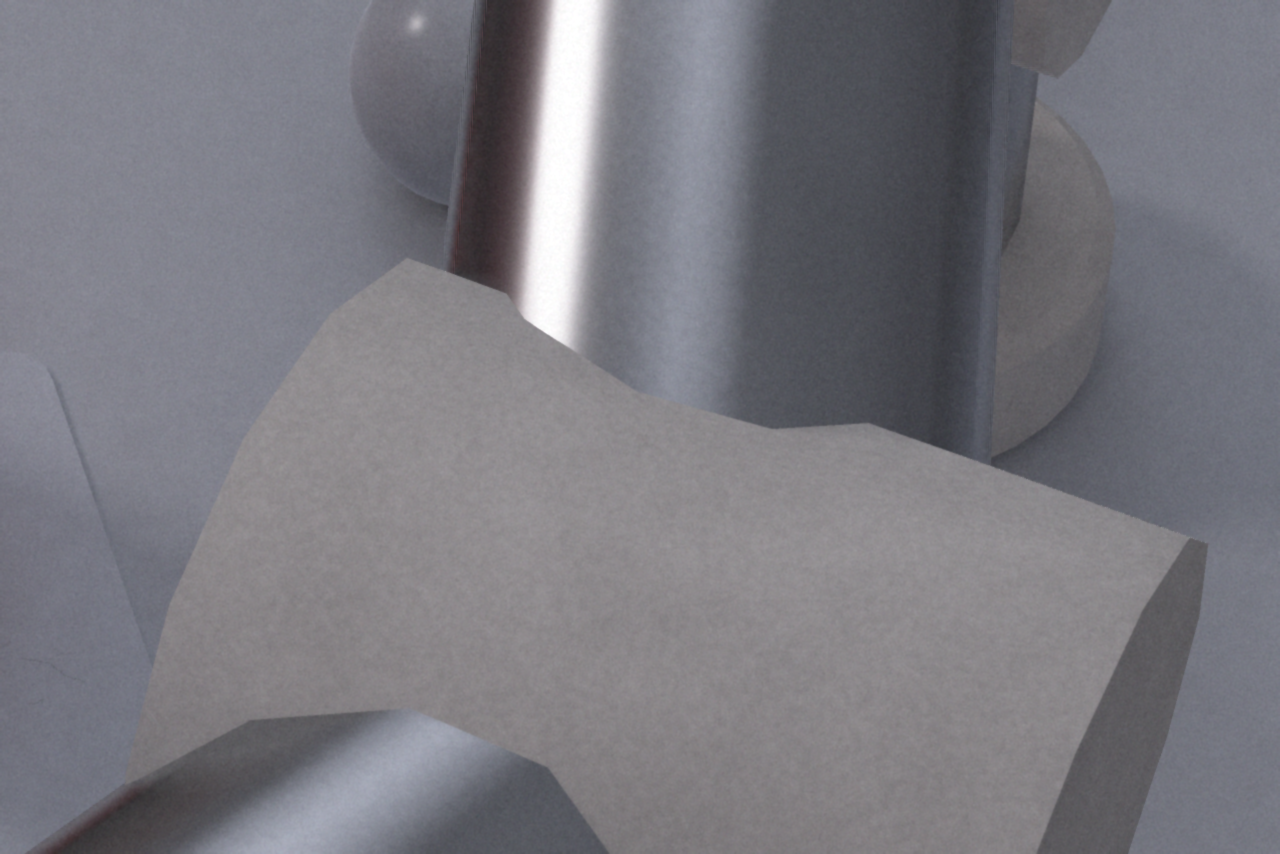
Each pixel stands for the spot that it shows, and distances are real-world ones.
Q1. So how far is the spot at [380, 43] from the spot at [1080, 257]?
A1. 15.0 cm

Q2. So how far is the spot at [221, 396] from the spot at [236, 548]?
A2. 43.3 cm

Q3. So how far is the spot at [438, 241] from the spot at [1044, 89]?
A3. 14.1 cm

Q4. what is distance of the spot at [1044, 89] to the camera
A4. 80.2 cm

